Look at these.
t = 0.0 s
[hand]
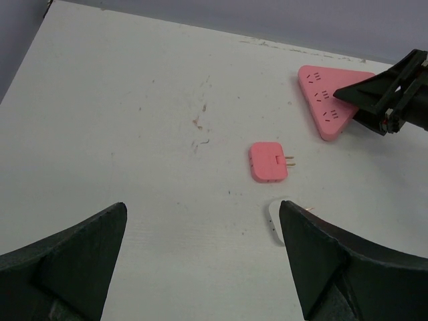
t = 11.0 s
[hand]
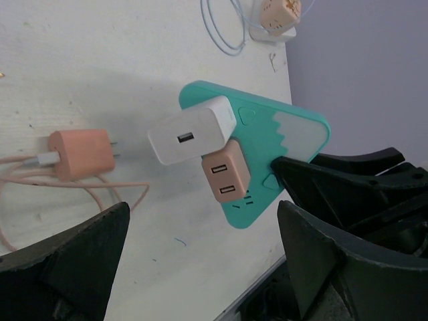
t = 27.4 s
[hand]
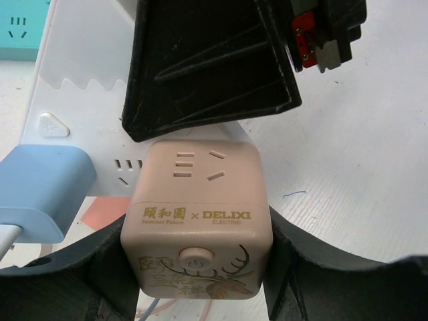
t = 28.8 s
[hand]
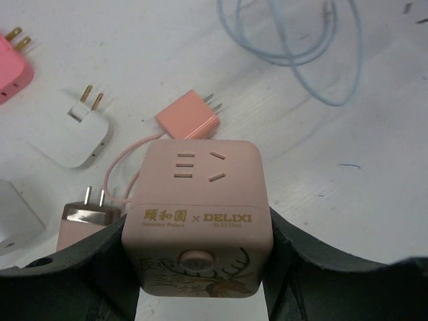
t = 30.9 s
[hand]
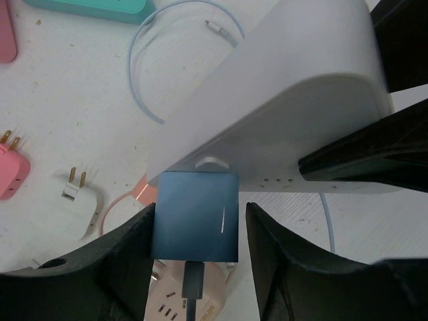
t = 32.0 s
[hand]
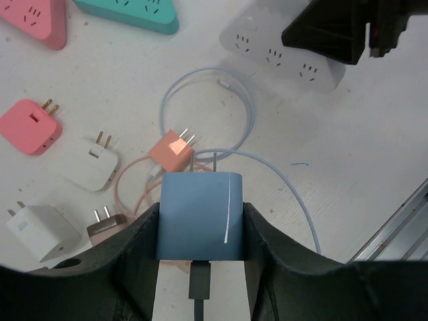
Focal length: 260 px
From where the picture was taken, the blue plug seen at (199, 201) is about 4.9 inches away.
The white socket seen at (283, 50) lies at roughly 10.6 inches from the camera.
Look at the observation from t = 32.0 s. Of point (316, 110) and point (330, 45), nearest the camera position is point (330, 45).
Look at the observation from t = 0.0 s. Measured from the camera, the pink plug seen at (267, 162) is 16.0 inches away.
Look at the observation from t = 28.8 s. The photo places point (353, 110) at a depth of 10.8 inches.
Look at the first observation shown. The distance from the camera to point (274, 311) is 13.2 inches.
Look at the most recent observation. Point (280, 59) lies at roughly 11.2 inches from the camera.
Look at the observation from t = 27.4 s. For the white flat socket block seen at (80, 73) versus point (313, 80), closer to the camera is the white flat socket block seen at (80, 73).
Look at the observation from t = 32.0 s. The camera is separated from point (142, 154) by 13.6 inches.
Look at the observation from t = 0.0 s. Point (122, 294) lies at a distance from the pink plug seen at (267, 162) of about 10.6 inches.
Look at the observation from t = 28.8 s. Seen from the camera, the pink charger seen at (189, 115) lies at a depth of 8.8 inches.
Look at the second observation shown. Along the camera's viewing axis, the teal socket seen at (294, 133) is 8.5 inches out.
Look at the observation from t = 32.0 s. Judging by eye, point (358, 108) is 14.7 inches from the camera.
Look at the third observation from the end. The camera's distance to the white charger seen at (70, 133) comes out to 8.9 inches.
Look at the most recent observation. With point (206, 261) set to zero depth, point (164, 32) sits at 9.9 inches.
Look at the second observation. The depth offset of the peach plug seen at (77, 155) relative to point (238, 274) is -8.7 inches.
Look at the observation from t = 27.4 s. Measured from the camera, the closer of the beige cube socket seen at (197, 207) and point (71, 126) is the beige cube socket seen at (197, 207).
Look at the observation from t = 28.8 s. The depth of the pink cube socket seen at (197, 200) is 3.9 inches.
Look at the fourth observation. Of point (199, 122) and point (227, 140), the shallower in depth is point (227, 140).
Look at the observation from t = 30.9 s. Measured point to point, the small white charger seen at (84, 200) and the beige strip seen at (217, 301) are 6.5 inches apart.
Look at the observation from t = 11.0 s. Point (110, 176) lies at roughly 10.6 inches from the camera.
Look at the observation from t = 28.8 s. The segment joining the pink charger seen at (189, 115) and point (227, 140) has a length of 4.3 inches.
